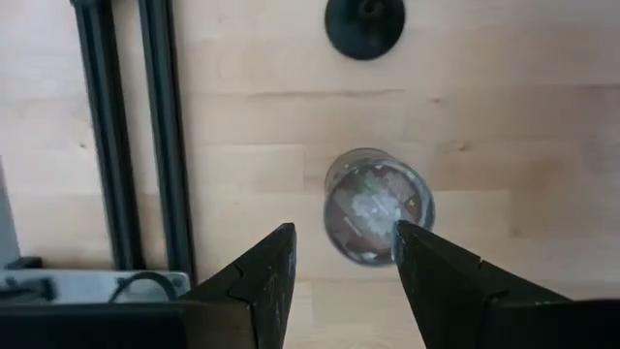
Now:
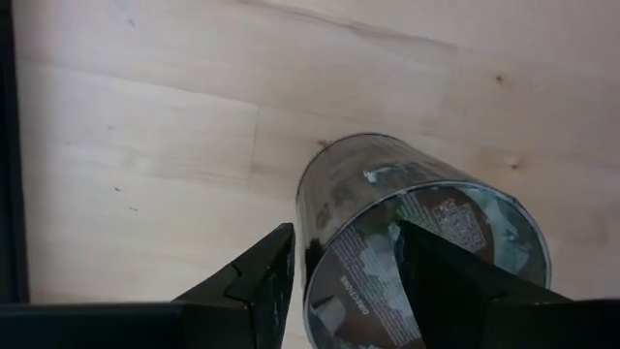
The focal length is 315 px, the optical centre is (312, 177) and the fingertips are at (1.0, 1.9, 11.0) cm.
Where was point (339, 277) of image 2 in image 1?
[343, 218]
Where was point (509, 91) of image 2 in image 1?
[445, 107]
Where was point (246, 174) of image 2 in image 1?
[301, 182]
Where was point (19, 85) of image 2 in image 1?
[185, 159]
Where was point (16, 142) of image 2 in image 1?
[188, 187]
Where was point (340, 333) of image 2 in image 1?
[348, 245]
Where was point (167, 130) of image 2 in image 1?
[257, 166]
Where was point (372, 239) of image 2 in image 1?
[355, 197]
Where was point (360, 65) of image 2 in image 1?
[355, 111]
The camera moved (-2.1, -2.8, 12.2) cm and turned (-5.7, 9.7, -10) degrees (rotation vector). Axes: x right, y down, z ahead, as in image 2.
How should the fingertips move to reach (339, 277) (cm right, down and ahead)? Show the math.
Same point in image 1: (343, 218)
Lens distortion: small
With the camera's turn undone = (343, 218) rotated by (5.7, -9.7, 10) degrees = (285, 187)
Shift in y = 187 − 277 = -90 px
Pixels from centre = 187 − 177 = 10 px
Depth = (focal length × move down − pixels from centre × move ahead) / shift = (315 × (-2.8) − 10 × 12.2) / (-90) = (-882 − 122) / (-90) = -1004 / (-90) = 11.2 cm
Right of the camera = (x − centre x) × depth / focal length = (339 − 312) × 11.2 / 315 = 1.0 cm
Down from the camera = (y − centre y) × depth / focal length = (277 − 177) × 11.2 / 315 = 3.6 cm
From the fingertips = (right, down, depth) − fingertips = (1.0, 3.6, 11.2) − (1.0, 1.9, 11.0) = (0.0, 1.7, 0.2) cm
Is that point where the fingertips would close? maybe
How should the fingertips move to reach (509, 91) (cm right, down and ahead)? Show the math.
Same point in image 1: (445, 107)
Lens distortion: small
With the camera's turn undone = (445, 107) rotated by (5.7, -9.7, 10) degrees = (401, 98)
Shift in x = 401 − 509 = -108 px
Pixels from centre = 401 − 312 = 89 px
Depth = (focal length × move right − pixels from centre × move ahead) / shift = (315 × (-2.1) − 89 × 12.2) / (-108) = (-661.5 − 1085.8) / (-108) = -1747.3 / (-108) = 16.2 cm
Right of the camera ≈ 10.3 cm
Down from the camera ≈ -4.5 cm
From the fingertips = (right, down, depth) − fingertips = (10.3, -4.5, 16.2) − (1.0, 1.9, 11.0) = (9.3, -6.4, 5.2) cm
Is that point where the fingertips would close? no
